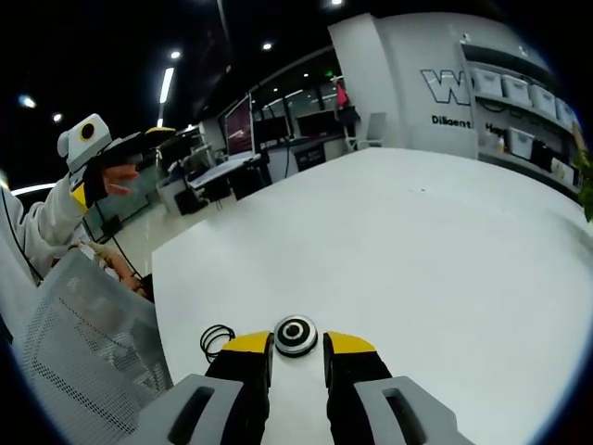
Estimate how far from the lens pixel (351,231) is.
1: 12.9 in
2: 19.6 in
1
Pixel (198,279) and pixel (366,102): which is further from the camera?
1: pixel (366,102)
2: pixel (198,279)
1
For this photo, is pixel (337,140) or pixel (449,275) closer to the camera?
1: pixel (449,275)
2: pixel (337,140)
1
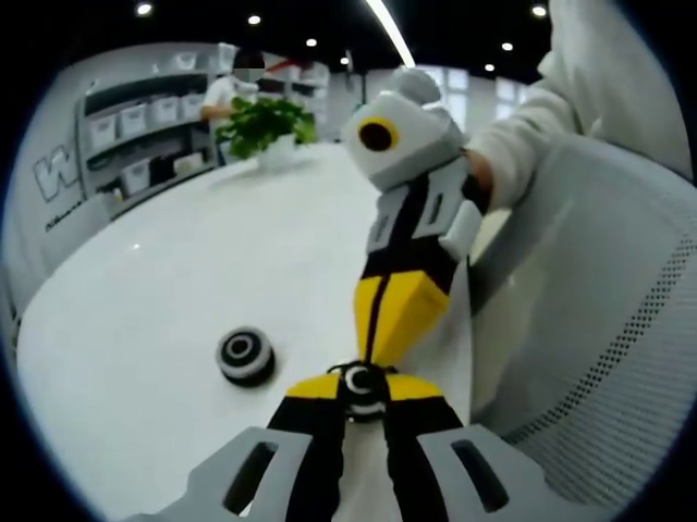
Estimate how far from the lens pixel (357,179) is.
1: 22.6 in
2: 6.2 in
3: 11.8 in
4: 3.2 in
1
Pixel (298,235) and pixel (186,166): which is further from the camera?
1: pixel (298,235)
2: pixel (186,166)
2
For this photo, is pixel (529,187) or pixel (347,79) closer to the camera?
1: pixel (529,187)
2: pixel (347,79)
1
